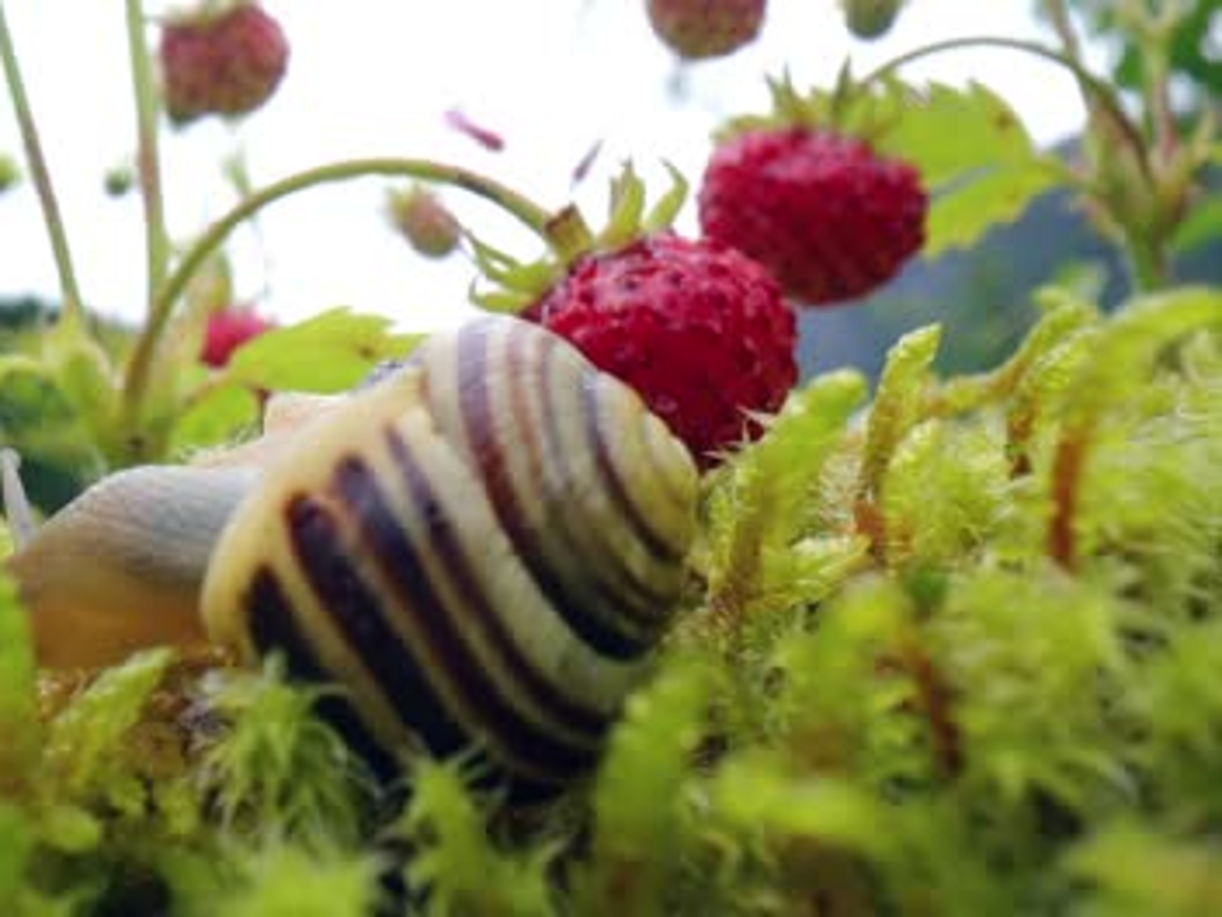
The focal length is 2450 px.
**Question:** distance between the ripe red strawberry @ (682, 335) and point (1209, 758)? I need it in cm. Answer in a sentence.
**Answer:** The distance is about 3.8 centimeters.

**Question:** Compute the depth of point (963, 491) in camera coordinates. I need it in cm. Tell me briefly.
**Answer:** Around 9.2 centimeters.

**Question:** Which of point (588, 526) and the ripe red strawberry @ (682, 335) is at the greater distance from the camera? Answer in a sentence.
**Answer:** My answer is the ripe red strawberry @ (682, 335).

